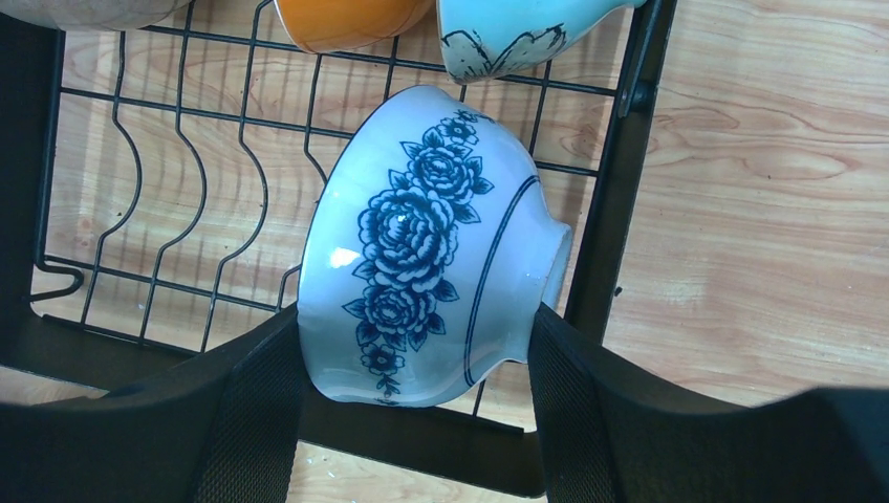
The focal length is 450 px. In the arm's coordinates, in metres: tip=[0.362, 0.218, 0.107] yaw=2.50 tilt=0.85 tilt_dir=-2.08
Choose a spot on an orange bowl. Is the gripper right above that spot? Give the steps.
Orange bowl: pixel (328, 25)
Going straight down, the gripper lands at: (422, 308)
Offset right in the picture ≈ -0.034 m
Offset up in the picture ≈ 0.098 m
Picture right, in the arm's axes = (cos(yaw), sin(yaw)) = (cos(2.50), sin(2.50)) = (-0.801, 0.598)
Picture up, in the arm's axes = (-sin(yaw), cos(yaw)) = (-0.598, -0.801)
Move = offset right × picture right + offset up × picture up = -0.034 × (-0.801, 0.598) + 0.098 × (-0.598, -0.801) = (-0.031, -0.099) m
Goal = tip + move = (0.362, 0.218) + (-0.031, -0.099) = (0.331, 0.119) m
Length of the move = √((-0.031)² + (-0.099)²) = 0.104 m
Lined up (within 0.02 m)? 0.104 ≥ 0.02, so no
